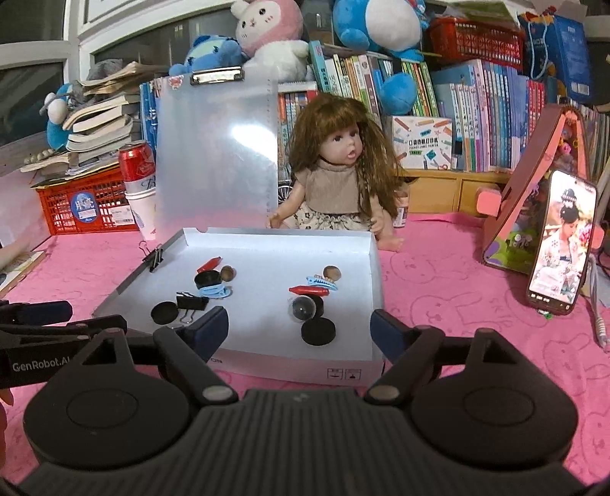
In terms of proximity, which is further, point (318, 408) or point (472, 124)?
point (472, 124)

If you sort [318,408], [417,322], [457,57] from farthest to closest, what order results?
1. [457,57]
2. [417,322]
3. [318,408]

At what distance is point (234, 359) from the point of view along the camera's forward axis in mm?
219

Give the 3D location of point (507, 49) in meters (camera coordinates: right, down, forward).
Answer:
(0.422, -0.409, 0.366)

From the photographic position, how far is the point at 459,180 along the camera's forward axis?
0.470 metres

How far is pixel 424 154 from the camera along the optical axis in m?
0.468

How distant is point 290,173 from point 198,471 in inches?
18.33

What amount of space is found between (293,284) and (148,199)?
314mm

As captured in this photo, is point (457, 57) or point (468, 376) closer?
point (468, 376)

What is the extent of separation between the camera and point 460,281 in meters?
0.331

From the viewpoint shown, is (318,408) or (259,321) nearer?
(318,408)

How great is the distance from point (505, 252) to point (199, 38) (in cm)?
72.1

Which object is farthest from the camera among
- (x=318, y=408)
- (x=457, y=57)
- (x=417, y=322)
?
(x=457, y=57)

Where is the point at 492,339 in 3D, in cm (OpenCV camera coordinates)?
(6.1, 3.0, 7.5)

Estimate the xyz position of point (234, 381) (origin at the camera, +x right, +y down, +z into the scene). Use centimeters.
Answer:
(-6.0, 11.6, 22.2)

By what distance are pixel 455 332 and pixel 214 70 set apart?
1.768ft

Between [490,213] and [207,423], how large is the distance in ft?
1.429

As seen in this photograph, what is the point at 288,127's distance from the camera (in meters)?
0.470

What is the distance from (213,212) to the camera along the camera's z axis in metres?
0.469

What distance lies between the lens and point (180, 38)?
1.866 feet

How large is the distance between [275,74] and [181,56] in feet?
1.320

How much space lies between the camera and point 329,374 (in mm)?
210

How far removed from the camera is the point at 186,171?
458 mm
